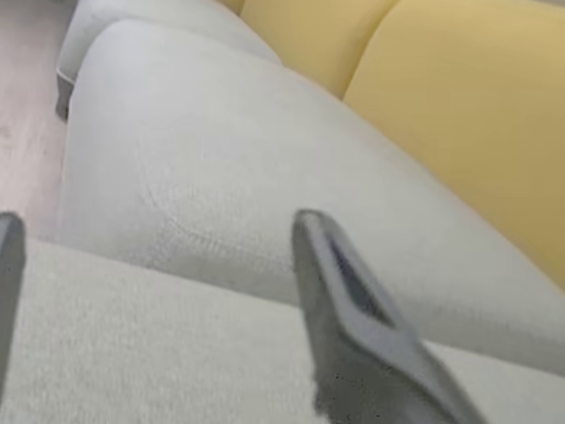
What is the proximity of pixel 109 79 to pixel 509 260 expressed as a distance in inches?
25.37

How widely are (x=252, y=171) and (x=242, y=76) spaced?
51.5 centimetres

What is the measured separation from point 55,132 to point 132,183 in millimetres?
1050

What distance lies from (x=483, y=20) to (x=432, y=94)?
15.9 centimetres

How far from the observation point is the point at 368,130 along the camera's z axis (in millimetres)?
1314

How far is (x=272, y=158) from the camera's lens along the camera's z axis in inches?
32.54

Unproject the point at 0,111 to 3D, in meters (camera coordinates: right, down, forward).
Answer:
(-0.687, -0.246, 1.627)

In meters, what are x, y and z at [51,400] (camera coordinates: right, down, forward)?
(-0.093, 0.076, 0.275)

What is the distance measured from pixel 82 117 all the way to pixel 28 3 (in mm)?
2167

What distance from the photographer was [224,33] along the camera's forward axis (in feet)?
6.195

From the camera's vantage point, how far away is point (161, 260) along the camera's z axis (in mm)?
623

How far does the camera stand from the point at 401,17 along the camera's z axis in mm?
1637

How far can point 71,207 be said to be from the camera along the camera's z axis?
0.876 metres

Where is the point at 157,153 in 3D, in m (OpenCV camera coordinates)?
(-0.138, -0.065, 0.762)

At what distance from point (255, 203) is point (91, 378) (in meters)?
0.411

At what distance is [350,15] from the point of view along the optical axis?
1.833 m

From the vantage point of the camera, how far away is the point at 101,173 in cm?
80.3

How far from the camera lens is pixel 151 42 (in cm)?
131.0
